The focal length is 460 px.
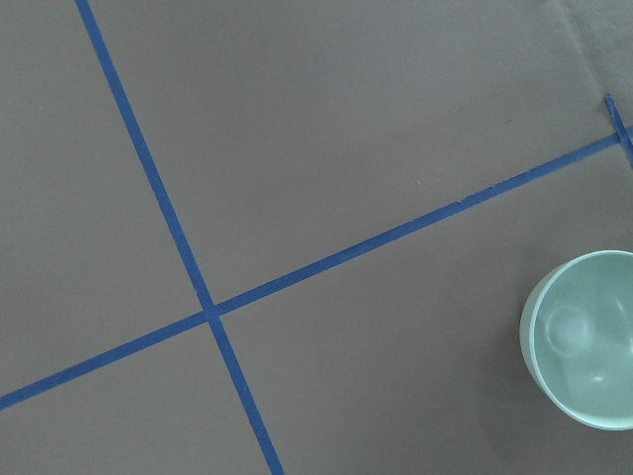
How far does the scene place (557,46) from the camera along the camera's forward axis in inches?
16.50

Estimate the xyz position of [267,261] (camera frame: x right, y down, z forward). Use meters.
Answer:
(-0.042, 0.018, 0.391)

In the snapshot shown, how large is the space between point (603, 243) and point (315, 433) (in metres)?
0.30

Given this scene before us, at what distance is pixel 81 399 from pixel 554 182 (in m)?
0.45

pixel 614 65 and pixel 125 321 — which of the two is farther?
pixel 614 65

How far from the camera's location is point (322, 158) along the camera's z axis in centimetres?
40.0

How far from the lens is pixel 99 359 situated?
1.238ft

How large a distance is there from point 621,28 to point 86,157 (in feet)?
1.62

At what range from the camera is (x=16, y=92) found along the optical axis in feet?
1.27

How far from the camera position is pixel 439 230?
402 mm

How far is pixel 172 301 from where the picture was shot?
384 millimetres

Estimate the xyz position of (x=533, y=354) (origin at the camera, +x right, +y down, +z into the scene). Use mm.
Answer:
(167, 88, 354)

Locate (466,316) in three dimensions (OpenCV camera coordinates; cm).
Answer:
(12.9, 6.6, 39.9)

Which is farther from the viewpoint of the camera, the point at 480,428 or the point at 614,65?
the point at 614,65

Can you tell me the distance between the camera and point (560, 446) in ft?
1.30

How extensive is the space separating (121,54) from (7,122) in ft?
0.36

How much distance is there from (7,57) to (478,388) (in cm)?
49.1

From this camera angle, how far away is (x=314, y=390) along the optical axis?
1.270 ft

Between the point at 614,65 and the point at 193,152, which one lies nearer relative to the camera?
the point at 193,152

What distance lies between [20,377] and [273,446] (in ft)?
0.70

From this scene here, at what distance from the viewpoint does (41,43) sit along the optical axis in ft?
1.28
